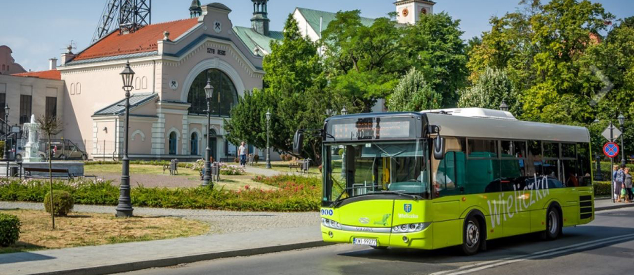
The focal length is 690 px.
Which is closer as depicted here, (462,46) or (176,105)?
(176,105)

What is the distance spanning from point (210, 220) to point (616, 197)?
21.7m

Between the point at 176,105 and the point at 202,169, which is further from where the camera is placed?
the point at 176,105

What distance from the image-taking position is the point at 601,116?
5366cm

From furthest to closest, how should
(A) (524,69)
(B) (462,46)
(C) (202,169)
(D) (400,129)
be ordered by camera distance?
(B) (462,46), (A) (524,69), (C) (202,169), (D) (400,129)

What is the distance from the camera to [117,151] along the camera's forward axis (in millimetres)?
58125

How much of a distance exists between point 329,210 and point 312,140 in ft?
125

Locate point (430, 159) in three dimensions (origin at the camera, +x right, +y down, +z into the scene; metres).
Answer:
(2.11, 0.41, 12.95)

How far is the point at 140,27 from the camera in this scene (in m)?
73.1

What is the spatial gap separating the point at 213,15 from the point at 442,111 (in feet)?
171

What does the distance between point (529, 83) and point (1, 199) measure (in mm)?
43846

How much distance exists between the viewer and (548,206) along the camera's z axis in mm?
17094

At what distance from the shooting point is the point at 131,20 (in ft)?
244

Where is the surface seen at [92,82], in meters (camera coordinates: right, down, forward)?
(-21.24, -5.17, 65.69)

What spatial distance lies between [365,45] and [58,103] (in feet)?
102

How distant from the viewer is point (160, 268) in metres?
12.5

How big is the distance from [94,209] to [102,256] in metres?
9.59

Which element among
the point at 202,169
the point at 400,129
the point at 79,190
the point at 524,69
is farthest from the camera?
the point at 524,69

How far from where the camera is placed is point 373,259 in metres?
13.7

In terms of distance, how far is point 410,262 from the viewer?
13.3m

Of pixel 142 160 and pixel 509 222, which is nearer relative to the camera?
pixel 509 222

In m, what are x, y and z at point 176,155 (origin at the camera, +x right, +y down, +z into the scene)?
(-12.44, 1.63, 61.50)

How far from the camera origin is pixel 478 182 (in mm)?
14344
